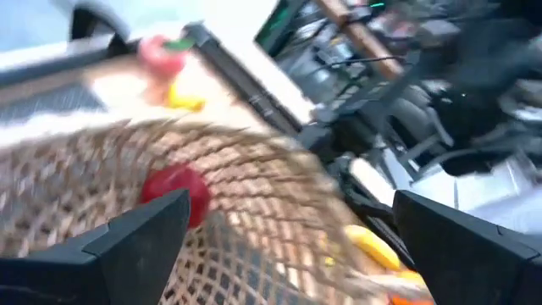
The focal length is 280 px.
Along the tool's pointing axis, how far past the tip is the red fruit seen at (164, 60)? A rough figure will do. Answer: 38 cm
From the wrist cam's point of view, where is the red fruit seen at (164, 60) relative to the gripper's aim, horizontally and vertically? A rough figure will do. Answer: Left by 19 cm and up by 5 cm
